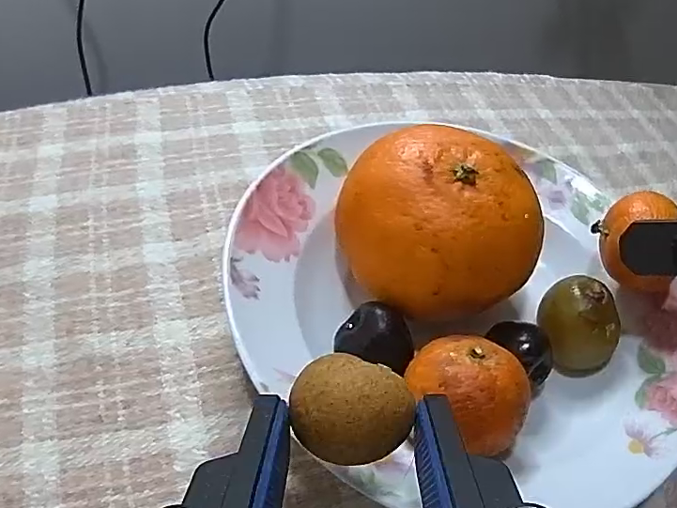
The plate at [600, 438], compared to the large orange at [438, 213], appears on the right side in the image.
toward the kiwi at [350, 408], the camera-relative depth direction for the large orange at [438, 213]: closer
Horizontal move in the image needed to bring the kiwi to the plate at [600, 438]: right.
depth from camera, the kiwi vs the plate at [600, 438]: closer
Looking at the image, the large orange at [438, 213] is positioned relative to the kiwi in this vertical direction: up.
